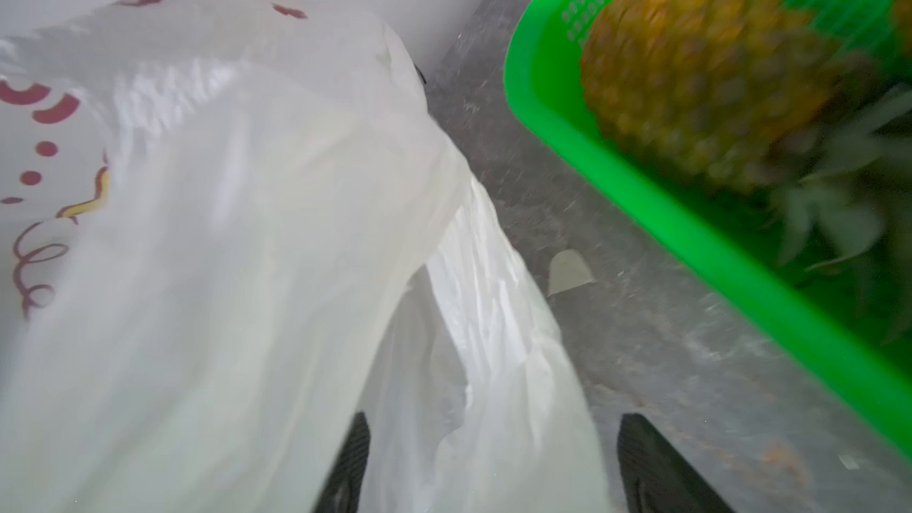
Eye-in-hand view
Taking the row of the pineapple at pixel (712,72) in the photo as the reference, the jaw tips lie below it.
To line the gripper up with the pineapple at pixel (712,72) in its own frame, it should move 10 cm right and 7 cm up.
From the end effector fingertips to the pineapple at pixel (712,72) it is 17 cm.
